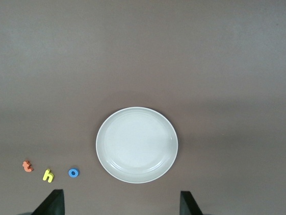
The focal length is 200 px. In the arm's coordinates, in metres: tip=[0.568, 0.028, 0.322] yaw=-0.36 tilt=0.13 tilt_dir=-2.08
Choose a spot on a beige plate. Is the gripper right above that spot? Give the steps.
Beige plate: pixel (137, 145)
Where the gripper would land: (133, 115)
Error right in the picture ~ 0.007 m
Error up in the picture ~ -0.076 m
Picture right, in the arm's axes = (cos(yaw), sin(yaw)) = (cos(-0.36), sin(-0.36)) = (0.936, -0.352)
Picture up, in the arm's axes = (-sin(yaw), cos(yaw)) = (0.352, 0.936)
Move = error right * picture right + error up * picture up = 0.007 * (0.936, -0.352) + (-0.076) * (0.352, 0.936) = (-0.020, -0.074) m
Goal = tip + move = (0.568, 0.028) + (-0.020, -0.074) = (0.548, -0.046) m
Distance to move = sqrt((-0.020)**2 + (-0.074)**2) = 0.077 m
Lined up (within 0.02 m)? 0.077 >= 0.02, so no
